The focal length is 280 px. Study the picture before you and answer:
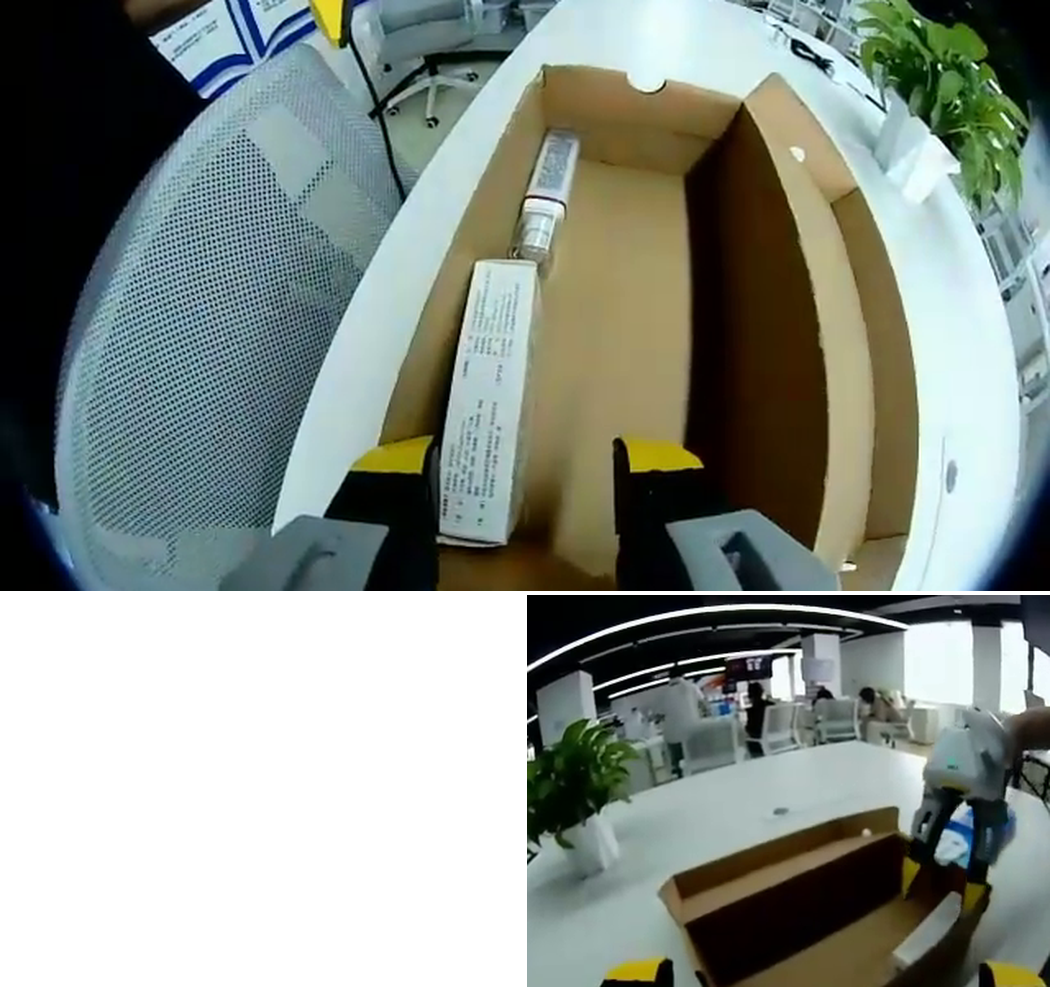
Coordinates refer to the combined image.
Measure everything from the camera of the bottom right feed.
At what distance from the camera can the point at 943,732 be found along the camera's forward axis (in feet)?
0.712

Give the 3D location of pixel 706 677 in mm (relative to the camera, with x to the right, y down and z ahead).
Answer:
(-2086, -2876, 6258)

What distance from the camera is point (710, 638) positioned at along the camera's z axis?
531.6cm

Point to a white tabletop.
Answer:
(555, 925)

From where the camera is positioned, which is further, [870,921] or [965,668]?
[965,668]

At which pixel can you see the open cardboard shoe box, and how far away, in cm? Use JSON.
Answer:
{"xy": [825, 945], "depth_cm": 28.5}

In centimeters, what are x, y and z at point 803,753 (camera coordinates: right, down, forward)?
(6.7, -16.5, 121.4)

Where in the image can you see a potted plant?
(568, 788)

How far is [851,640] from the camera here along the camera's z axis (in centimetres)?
576.7

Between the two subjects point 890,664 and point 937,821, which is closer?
point 937,821

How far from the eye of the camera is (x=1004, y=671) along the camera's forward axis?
3092mm

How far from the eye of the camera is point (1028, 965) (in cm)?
17.9

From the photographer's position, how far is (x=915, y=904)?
32.3 centimetres

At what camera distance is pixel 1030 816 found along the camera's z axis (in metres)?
0.503

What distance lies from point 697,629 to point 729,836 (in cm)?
511.7

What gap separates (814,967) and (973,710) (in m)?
0.309

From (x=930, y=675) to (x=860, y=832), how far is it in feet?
17.251

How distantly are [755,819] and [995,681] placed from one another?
4725mm

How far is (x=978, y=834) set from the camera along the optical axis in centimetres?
22.2

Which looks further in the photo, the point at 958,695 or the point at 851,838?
the point at 958,695
